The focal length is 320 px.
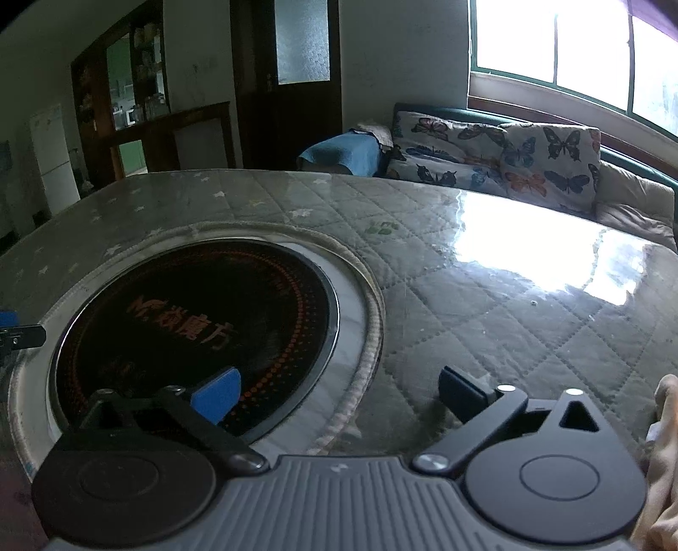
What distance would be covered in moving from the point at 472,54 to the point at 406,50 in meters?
0.817

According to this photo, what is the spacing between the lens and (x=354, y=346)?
190 millimetres

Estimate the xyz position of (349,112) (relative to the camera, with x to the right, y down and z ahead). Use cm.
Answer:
(6.6, -112.7, 175.3)

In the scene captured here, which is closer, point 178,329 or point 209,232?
point 178,329

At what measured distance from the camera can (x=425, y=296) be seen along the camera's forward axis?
0.218 metres

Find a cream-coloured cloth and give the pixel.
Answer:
[659,466]

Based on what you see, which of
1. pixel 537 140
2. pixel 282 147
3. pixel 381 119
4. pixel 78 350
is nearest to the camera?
pixel 78 350

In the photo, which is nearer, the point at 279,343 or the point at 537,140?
the point at 279,343

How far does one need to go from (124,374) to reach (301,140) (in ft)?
7.746

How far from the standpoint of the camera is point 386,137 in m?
1.475

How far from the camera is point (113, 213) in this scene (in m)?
0.414

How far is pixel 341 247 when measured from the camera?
27.6 centimetres

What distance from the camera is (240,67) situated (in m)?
1.806

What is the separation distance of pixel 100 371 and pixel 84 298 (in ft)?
0.385

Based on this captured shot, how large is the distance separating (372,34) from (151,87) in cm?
240.2

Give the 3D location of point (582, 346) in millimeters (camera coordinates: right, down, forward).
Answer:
(168, 38, 167)

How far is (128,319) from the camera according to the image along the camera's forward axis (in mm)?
211

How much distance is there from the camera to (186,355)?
0.183 m
